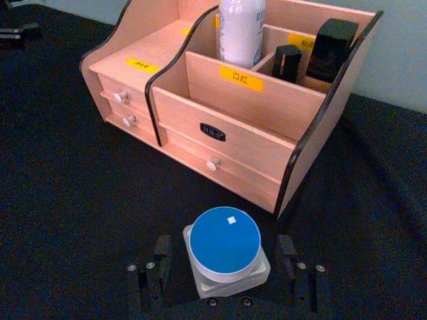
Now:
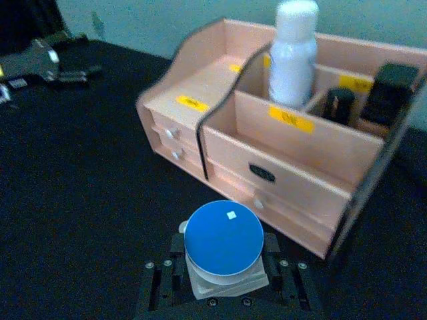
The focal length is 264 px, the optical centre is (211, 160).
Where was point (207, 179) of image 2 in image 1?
[161, 145]
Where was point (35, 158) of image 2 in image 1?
out of view
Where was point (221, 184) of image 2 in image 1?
[174, 149]
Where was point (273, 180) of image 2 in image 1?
[224, 139]
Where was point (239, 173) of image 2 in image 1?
[191, 136]
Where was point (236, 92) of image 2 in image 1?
[187, 52]
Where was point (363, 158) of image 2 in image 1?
[309, 114]
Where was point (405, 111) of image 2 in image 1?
[346, 63]
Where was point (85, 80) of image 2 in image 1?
[19, 37]
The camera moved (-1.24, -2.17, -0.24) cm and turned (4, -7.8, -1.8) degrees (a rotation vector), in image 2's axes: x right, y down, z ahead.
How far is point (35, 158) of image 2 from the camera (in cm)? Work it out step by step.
Same point in image 1: out of view, so can't triangulate
Estimated depth: about 42.6 cm
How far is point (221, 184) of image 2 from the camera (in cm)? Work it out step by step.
Same point in image 1: (174, 149)
Lens distortion: small
Without the rotation = (174, 149) rotated by (-4, 7.8, 1.8) degrees = (210, 167)
Shift in y = 167 - 184 = -17 px
Pixels from centre = 167 - 160 = 7 px
Depth = (focal length * move down - pixels from centre * move ahead) / shift = (264 * (-2.17) - 7 * (-0.24)) / (-17) = (-572.88 - (-1.68)) / (-17) = -571.2 / (-17) = 33.6 cm
